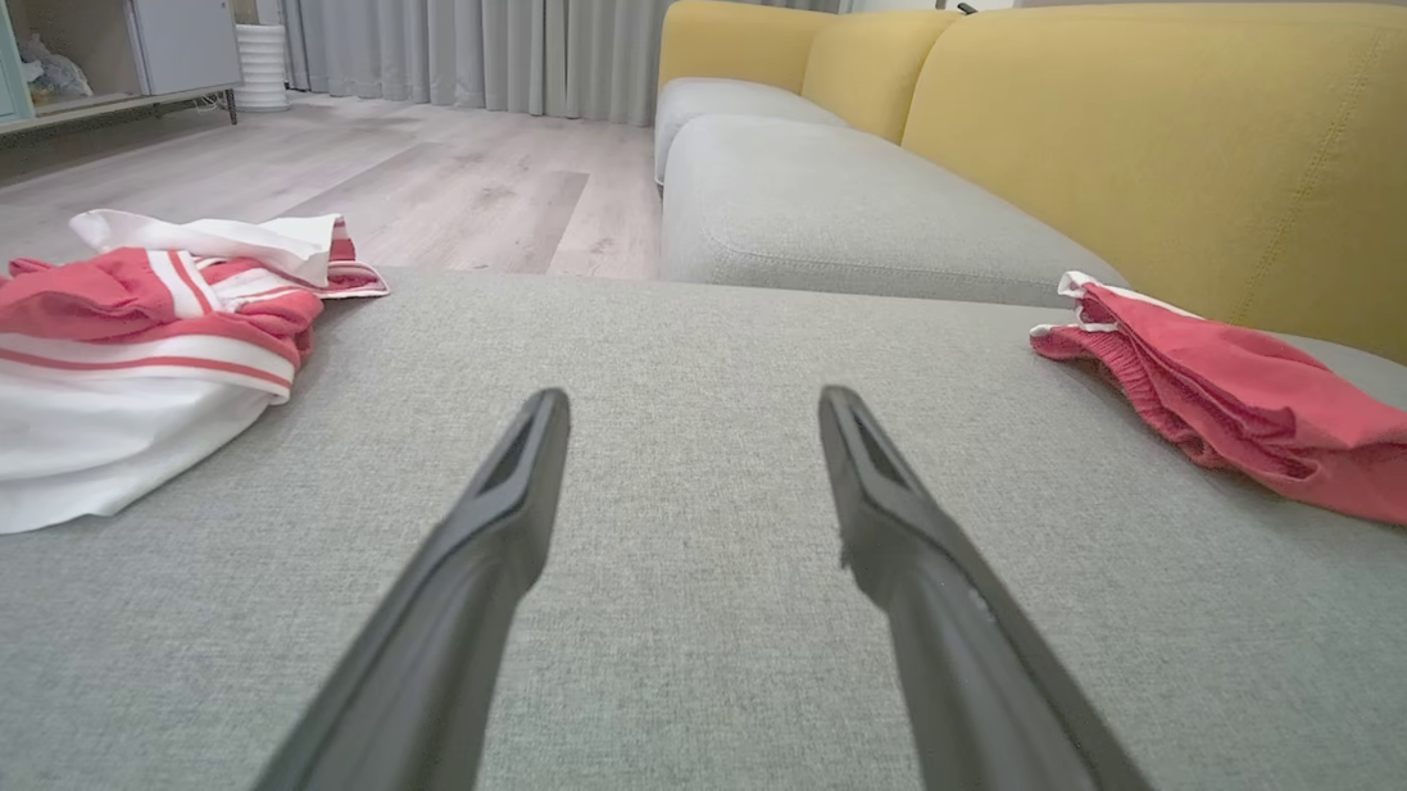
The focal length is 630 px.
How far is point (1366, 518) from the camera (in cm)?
27.9
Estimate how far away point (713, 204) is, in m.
0.843
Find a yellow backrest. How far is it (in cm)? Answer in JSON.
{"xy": [1257, 148], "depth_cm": 67.5}
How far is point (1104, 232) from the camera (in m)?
0.889
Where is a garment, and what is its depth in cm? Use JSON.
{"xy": [110, 359], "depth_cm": 23.1}
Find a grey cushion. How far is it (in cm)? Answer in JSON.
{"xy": [105, 651], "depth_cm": 17.4}
